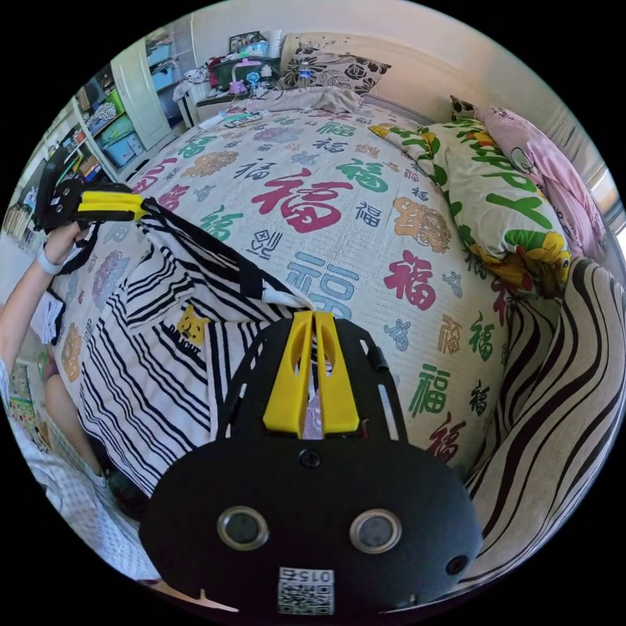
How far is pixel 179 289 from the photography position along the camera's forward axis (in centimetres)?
30.9

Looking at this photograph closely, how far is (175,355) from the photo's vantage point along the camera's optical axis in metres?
0.285

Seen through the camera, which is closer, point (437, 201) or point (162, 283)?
point (162, 283)

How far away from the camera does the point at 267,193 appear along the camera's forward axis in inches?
15.07

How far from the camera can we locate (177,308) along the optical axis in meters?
0.305

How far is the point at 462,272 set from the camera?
38.1 cm

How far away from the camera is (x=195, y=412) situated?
0.264m

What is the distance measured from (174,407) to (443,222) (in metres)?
0.814

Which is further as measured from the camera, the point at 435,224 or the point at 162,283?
the point at 435,224

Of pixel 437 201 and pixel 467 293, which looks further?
pixel 437 201

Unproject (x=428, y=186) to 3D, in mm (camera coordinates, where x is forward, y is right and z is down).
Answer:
(463, 404, -455)

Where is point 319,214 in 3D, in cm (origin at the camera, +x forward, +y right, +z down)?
(37.3, 1.6, -23.1)

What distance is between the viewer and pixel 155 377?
0.267 meters

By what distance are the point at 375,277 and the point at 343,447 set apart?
0.345 meters

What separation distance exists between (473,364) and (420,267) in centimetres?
26.9

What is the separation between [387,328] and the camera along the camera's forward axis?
0.326m

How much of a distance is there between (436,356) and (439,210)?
1.469 ft

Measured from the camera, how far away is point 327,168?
426 mm

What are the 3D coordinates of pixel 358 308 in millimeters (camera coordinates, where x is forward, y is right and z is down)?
(331, 85, -17)

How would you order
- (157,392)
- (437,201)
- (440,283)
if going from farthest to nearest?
(437,201), (440,283), (157,392)

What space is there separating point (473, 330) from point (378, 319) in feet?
0.904

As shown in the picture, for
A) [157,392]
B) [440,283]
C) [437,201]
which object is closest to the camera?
[157,392]

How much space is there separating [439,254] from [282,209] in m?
0.401
